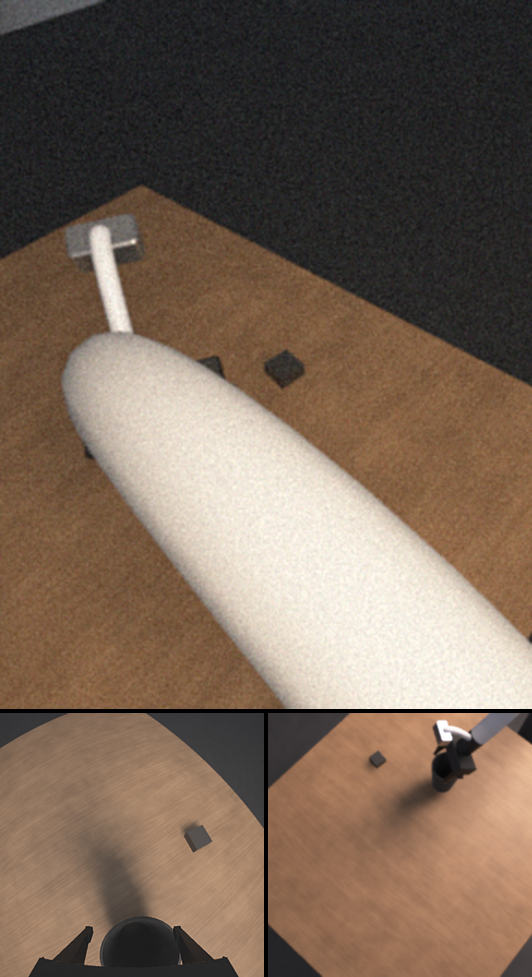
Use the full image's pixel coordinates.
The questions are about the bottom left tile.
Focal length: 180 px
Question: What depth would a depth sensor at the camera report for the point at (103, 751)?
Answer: roughly 39.4cm

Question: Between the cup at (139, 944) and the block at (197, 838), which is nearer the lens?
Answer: the cup

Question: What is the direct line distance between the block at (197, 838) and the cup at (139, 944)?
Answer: roughly 20.6cm

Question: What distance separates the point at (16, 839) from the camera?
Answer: roughly 31.1cm

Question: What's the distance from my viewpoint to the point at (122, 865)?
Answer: roughly 30.6cm

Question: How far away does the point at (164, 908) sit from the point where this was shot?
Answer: roughly 28.5cm

